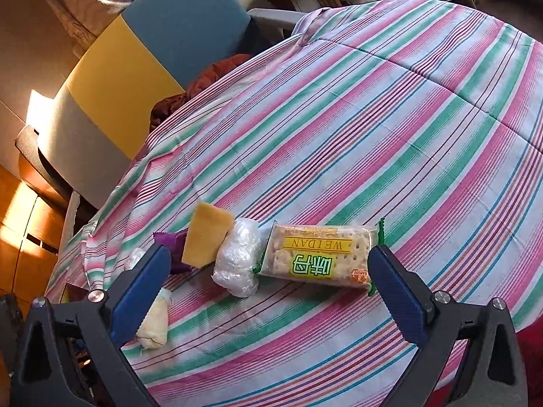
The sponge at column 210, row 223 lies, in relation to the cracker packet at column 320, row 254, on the left side of it in the image.
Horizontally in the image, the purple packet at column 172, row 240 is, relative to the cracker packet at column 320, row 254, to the left.
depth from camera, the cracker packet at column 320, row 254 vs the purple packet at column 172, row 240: closer
